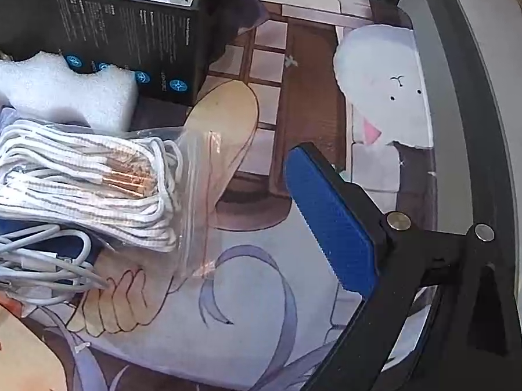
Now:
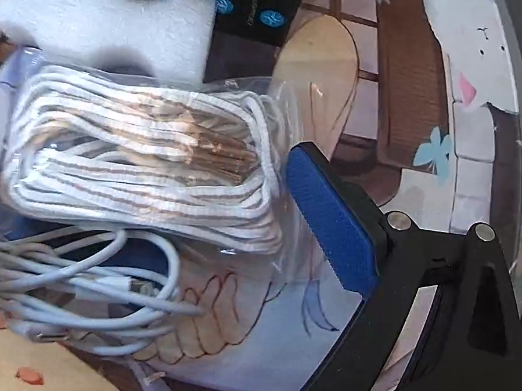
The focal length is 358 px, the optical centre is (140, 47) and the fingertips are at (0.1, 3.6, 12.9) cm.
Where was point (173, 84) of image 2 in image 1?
[100, 132]
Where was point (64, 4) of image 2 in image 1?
[30, 77]
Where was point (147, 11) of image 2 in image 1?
[85, 83]
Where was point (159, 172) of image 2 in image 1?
[85, 189]
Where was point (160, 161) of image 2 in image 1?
[87, 183]
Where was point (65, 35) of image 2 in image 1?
[30, 99]
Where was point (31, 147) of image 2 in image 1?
[3, 170]
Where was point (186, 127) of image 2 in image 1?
[106, 161]
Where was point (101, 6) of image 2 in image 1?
[55, 79]
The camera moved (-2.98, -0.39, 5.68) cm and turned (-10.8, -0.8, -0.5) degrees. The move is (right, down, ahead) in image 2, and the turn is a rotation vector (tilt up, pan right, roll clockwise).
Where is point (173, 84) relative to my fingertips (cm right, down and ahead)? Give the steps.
In image 1: (100, 132)
Lens distortion: small
Without the rotation = (100, 132) rotated by (10.8, 0.8, 0.5) degrees = (106, 63)
Shift in x = 106 − 173 = -67 px
Pixels from centre = 106 − 140 = -34 px
Depth = (focal length × move right − pixels from centre × move ahead) / shift = (358 × (-2.98) − (-34) × 5.68) / (-67) = (-1066.84 − (-193.12)) / (-67) = -873.72 / (-67) = 13.0 cm
Right of the camera = (x − centre x) × depth / focal length = (173 − 140) × 13.0 / 358 = 1.2 cm
Down from the camera = (y − centre y) × depth / focal length = (84 − 47) × 13.0 / 358 = 1.3 cm
Offset = (right, down, depth) − fingertips = (1.2, 1.3, 13.0) − (0.1, 3.6, 12.9) = (1.1, -2.3, 0.1) cm
Between the fingers? no
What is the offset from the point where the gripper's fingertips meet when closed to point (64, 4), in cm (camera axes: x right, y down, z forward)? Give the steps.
In image 1: (30, 77)
Lens distortion: too large to triangulate
Depth by eye ≈ 14.4 cm
Right of the camera = (x − centre x) × depth / focal length = (64 − 140) × 14.4 / 358 = -3.1 cm
Down from the camera = (y − centre y) × depth / focal length = (4 − 47) × 14.4 / 358 = -1.7 cm
Offset = (right, down, depth) − fingertips = (-3.1, -1.7, 14.4) − (0.1, 3.6, 12.9) = (-3.2, -5.3, 1.5) cm
Between the fingers? no
